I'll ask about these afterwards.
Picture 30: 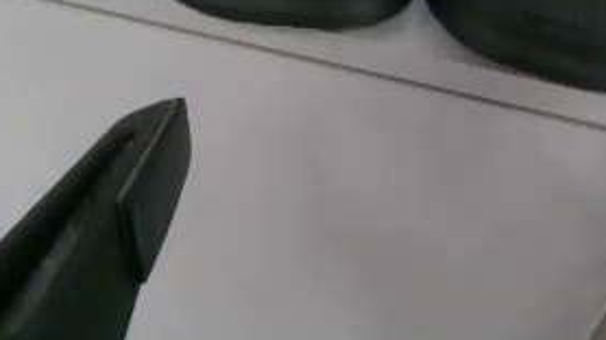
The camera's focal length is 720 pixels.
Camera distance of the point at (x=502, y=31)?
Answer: Approx. 185 millimetres.
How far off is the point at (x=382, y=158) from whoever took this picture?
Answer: Approx. 232 millimetres.
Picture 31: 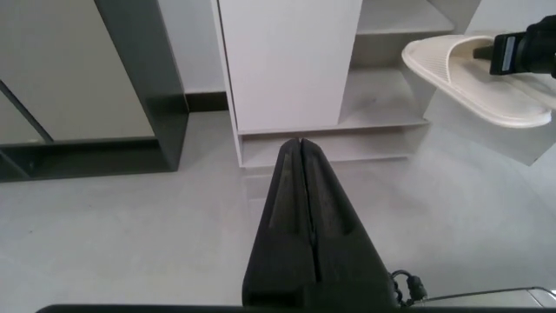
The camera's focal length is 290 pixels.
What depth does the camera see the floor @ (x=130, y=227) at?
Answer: Approx. 688 millimetres.
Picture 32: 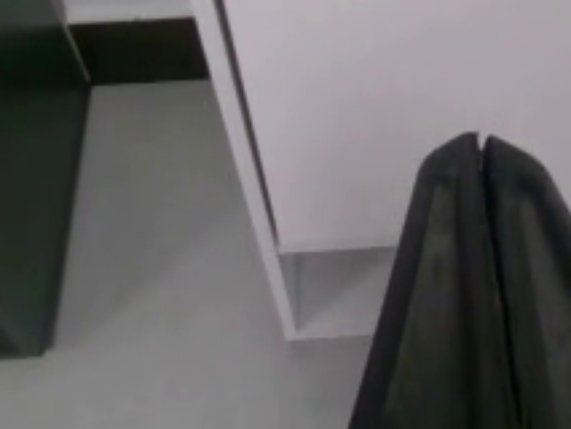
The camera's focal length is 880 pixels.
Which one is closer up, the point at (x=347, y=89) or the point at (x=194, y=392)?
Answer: The point at (x=347, y=89).
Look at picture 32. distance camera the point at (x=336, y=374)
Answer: Approx. 650 millimetres.
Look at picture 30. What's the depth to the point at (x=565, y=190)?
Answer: Approx. 222 millimetres.
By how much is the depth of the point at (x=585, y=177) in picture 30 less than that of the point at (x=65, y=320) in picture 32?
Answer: 486 millimetres.
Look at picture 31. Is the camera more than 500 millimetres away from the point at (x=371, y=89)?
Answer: Yes.
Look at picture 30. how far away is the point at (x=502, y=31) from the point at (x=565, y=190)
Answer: Approx. 66 millimetres.
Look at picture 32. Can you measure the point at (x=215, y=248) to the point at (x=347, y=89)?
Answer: Approx. 326 millimetres.
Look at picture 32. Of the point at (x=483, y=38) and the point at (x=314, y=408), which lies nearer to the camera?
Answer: The point at (x=483, y=38).
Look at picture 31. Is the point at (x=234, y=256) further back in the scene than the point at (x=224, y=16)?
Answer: Yes.
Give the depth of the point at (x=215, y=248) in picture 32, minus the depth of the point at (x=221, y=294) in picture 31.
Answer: 132 millimetres.
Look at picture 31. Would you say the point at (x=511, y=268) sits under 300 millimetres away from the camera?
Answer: No.
